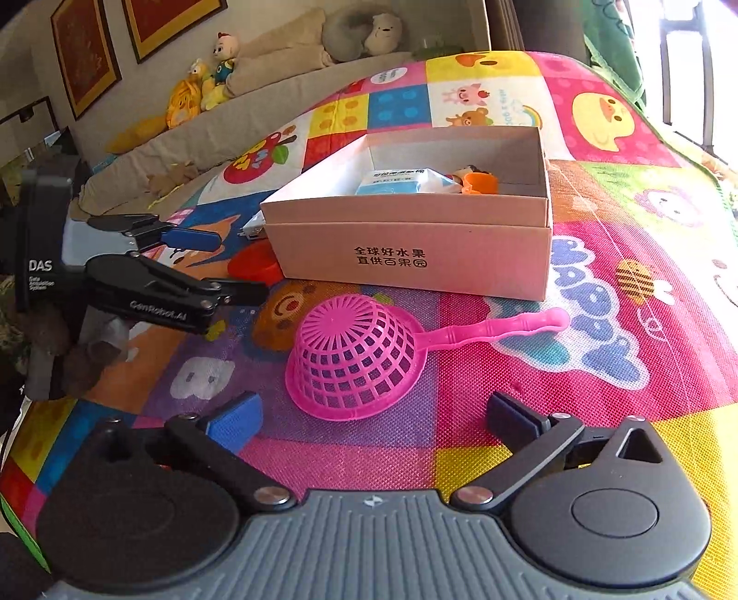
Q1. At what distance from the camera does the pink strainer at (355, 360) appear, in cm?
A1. 15.9 centimetres.

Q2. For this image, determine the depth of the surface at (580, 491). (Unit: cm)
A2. 5.1 centimetres.

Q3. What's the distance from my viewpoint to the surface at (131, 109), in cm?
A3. 141.8 centimetres.

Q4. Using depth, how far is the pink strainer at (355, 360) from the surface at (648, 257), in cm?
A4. 23.7 centimetres.

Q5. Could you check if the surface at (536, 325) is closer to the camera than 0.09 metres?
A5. No.

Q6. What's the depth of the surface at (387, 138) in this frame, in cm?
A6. 35.7 centimetres.

